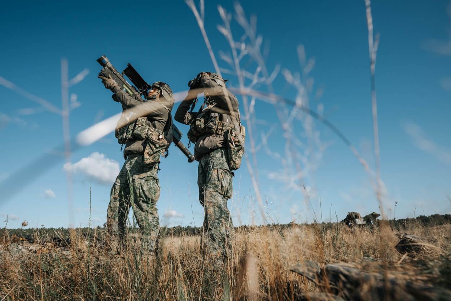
the soldier holding binoculars near [214, 156] overall length: 1.66 m
true-size winner the utility pouch near [235, 147] vs the camouflage trousers near [215, 204]: The camouflage trousers
the utility pouch near [235, 147] depth value: 2.20 m
